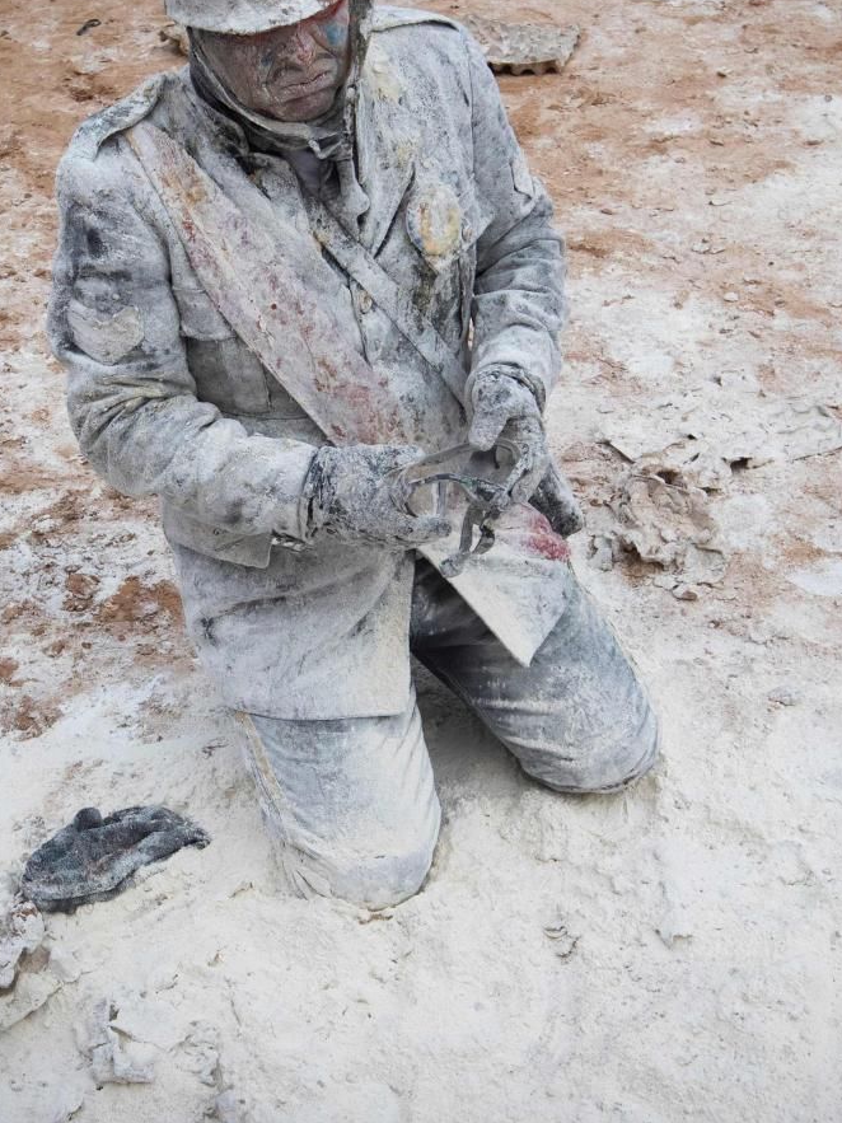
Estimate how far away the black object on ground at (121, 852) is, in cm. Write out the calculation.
Edges: (21, 899), (178, 813)
Real span ≈ 35.1 cm
Span in the image = √((178 - 21)² + (899 - 813)²) = 179 px
Focal length ≈ 1500 px
Distance = focal length × real span / span in the image = 1500 × 35.1 / 179 = 294.1 cm
